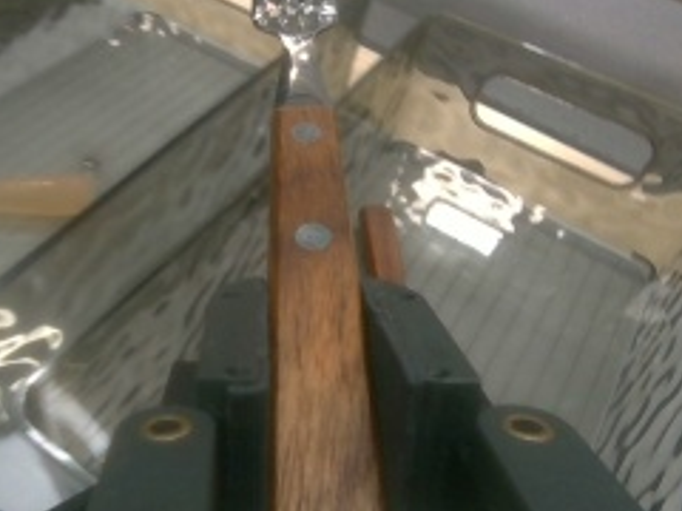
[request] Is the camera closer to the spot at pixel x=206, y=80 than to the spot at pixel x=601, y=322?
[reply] no
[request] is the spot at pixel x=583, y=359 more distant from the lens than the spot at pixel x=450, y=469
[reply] yes
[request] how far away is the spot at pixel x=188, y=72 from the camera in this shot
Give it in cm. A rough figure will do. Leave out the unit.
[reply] 36
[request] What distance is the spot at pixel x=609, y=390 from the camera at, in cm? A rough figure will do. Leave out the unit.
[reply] 28
